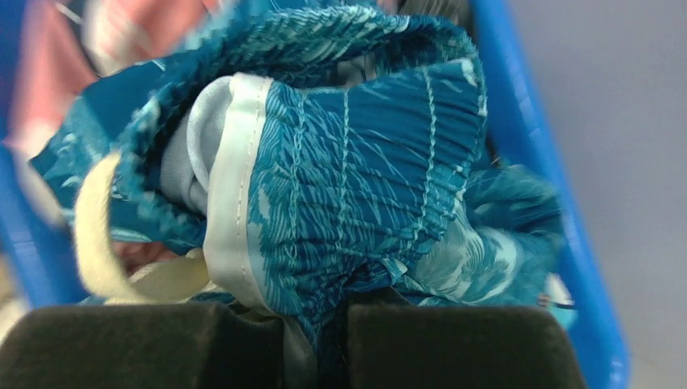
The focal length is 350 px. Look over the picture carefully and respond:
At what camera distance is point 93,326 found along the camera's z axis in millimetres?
33

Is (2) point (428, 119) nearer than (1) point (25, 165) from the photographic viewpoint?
Yes

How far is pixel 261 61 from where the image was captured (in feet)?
0.280

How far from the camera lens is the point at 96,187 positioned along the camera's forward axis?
0.077 metres

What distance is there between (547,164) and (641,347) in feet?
0.670

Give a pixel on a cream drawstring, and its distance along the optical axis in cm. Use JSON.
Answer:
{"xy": [97, 244], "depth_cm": 7.6}

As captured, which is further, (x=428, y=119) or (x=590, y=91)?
(x=590, y=91)

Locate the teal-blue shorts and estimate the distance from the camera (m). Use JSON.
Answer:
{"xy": [364, 179], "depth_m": 0.073}

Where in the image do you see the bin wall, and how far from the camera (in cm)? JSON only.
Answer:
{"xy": [573, 217], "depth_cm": 22.9}

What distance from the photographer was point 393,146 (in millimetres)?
75

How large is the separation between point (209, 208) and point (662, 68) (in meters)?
0.250

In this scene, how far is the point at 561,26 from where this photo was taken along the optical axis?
21.7cm

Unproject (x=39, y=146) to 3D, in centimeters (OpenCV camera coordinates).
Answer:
(-14.2, -2.3, 16.1)

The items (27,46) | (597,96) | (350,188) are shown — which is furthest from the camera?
(597,96)

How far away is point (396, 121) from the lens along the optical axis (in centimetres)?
7.5

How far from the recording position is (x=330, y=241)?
71mm

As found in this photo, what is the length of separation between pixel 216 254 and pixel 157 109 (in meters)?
0.035

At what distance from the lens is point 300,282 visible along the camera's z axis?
7.1 cm

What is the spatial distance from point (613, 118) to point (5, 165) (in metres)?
0.336

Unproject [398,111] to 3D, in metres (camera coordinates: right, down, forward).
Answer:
(0.011, -0.018, 0.076)
